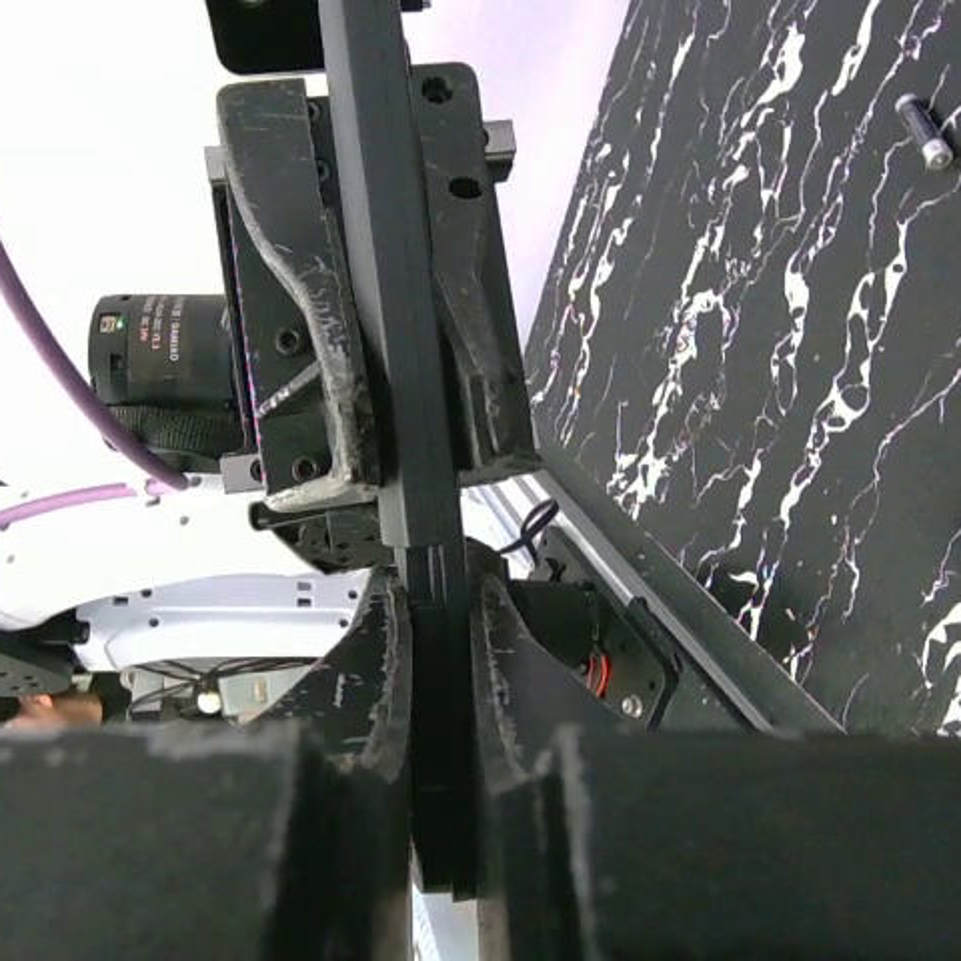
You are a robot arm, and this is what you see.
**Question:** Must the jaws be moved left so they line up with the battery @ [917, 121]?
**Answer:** no

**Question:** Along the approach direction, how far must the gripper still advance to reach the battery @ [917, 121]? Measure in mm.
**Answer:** 273

